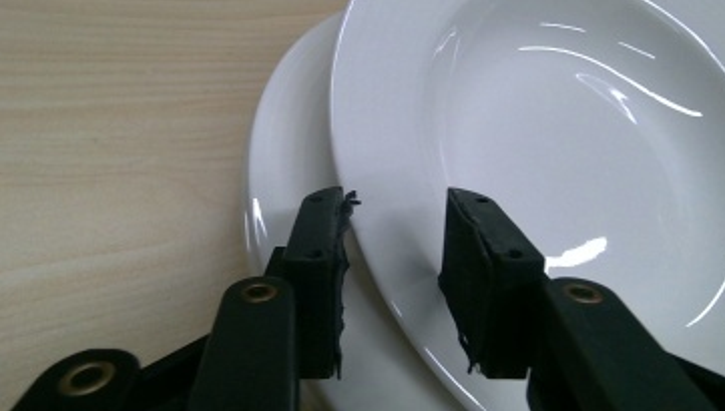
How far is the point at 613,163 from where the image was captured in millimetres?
190

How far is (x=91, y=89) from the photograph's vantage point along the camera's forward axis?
16.7 cm

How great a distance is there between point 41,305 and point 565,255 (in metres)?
0.18

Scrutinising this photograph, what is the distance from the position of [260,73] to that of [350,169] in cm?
11.6

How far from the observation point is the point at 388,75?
0.439ft

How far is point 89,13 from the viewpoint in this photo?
0.605 ft

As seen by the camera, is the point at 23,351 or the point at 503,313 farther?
the point at 23,351

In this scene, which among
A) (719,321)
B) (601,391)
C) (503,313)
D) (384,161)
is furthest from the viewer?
(719,321)

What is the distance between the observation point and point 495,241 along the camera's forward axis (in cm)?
7.6

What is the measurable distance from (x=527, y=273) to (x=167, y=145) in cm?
14.2

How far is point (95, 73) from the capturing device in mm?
171

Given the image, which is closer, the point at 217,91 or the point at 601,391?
the point at 601,391

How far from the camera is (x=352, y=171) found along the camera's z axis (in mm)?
106

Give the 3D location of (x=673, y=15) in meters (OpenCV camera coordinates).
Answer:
(0.136, -0.083, 0.189)

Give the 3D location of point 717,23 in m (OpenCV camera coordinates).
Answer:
(0.158, -0.081, 0.193)

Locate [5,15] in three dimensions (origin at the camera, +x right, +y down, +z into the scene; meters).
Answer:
(-0.141, -0.076, 0.170)

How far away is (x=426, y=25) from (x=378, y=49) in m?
0.03

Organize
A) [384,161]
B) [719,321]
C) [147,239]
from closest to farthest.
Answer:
[384,161] → [147,239] → [719,321]

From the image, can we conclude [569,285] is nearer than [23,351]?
Yes

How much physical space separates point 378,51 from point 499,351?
97 millimetres

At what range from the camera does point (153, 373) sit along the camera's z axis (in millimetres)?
62

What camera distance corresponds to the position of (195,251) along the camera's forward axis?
149 millimetres
